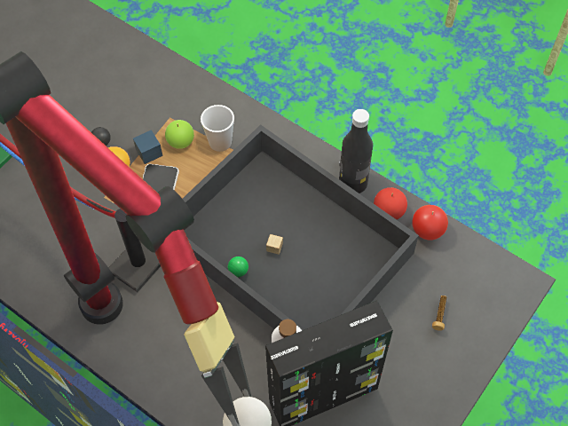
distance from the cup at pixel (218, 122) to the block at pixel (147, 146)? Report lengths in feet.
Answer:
0.5 feet
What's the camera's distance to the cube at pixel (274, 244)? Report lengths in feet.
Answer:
5.6 feet
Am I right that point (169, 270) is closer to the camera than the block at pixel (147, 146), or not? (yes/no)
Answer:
yes
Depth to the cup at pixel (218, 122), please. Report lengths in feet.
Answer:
6.1 feet
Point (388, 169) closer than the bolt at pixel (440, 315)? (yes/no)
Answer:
no
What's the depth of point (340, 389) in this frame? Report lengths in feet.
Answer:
4.9 feet
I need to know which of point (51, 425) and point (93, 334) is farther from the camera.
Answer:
point (51, 425)
